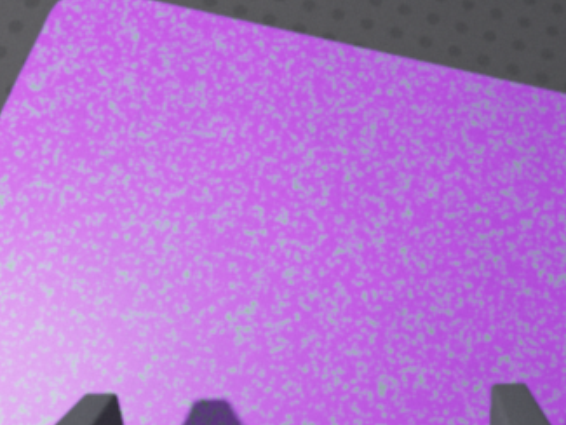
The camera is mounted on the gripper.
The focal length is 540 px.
Which of pixel column 519, row 164 and pixel column 519, row 392 is at the greater distance from the camera?
Pixel column 519, row 164.

Which of pixel column 544, row 260 and pixel column 98, row 2 is at the greater distance from the camera?
Pixel column 98, row 2.

Looking at this photo, what's the depth of pixel column 204, row 199? A rough figure will do. Don't use digits.
Twenty-one centimetres.

